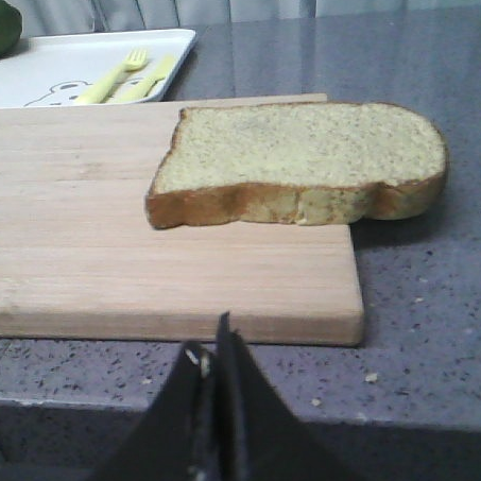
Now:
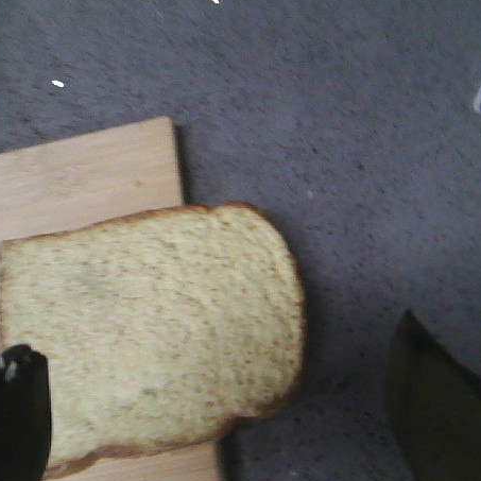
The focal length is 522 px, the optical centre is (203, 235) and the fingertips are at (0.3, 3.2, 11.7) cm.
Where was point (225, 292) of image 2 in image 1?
[372, 134]
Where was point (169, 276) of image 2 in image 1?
[323, 125]
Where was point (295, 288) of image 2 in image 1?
[437, 139]
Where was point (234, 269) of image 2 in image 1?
[381, 126]
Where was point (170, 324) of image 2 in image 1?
[321, 142]
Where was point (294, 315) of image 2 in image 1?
[437, 149]
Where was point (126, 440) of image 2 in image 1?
[272, 182]
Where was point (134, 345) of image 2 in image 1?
[287, 147]
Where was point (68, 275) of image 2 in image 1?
[237, 121]
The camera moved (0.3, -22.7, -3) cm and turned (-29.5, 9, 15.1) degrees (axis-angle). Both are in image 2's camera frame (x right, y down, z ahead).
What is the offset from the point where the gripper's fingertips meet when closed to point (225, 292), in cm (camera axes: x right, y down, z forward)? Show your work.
In image 1: (372, 134)
Lens distortion: small
With the camera's turn undone = (372, 134) rotated by (29.5, -9, -15.1) degrees = (239, -242)
Shift in y = -242 - 292 = -534 px
Pixels from centre = -242 - 235 = -477 px
Depth = (focal length * move down - pixels from centre * move ahead) / shift = (522 * (-22.7) - (-477) * (-3)) / (-534) = (-11849.4 - 1431) / (-534) = -13280.4 / (-534) = 24.9 cm
Right of the camera = (x - centre x) * depth / focal length = (225 - 203) * 24.9 / 522 = 1.0 cm
Down from the camera = (y - centre y) * depth / focal length = (292 - 235) * 24.9 / 522 = 2.7 cm
From the fingertips = (right, down, depth) - fingertips = (1.0, 2.7, 24.9) - (0.3, 3.2, 11.7) = (0.7, -0.5, 13.2) cm
Would closing now pinch that exact spot? no
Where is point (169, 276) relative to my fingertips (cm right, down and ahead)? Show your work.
In image 1: (323, 125)
Lens distortion: small
With the camera's turn undone = (323, 125) rotated by (29.5, -9, -15.1) degrees = (177, -243)
Shift in y = -243 - 276 = -519 px
Pixels from centre = -243 - 235 = -478 px
Depth = (focal length * move down - pixels from centre * move ahead) / shift = (522 * (-22.7) - (-478) * (-3)) / (-519) = (-11849.4 - 1434) / (-519) = -13283.4 / (-519) = 25.6 cm
Right of the camera = (x - centre x) * depth / focal length = (169 - 203) * 25.6 / 522 = -1.7 cm
Down from the camera = (y - centre y) * depth / focal length = (276 - 235) * 25.6 / 522 = 2.0 cm
From the fingertips = (right, down, depth) - fingertips = (-1.7, 2.0, 25.6) - (0.3, 3.2, 11.7) = (-2.0, -1.2, 13.9) cm
Would closing now pinch that exact spot? no
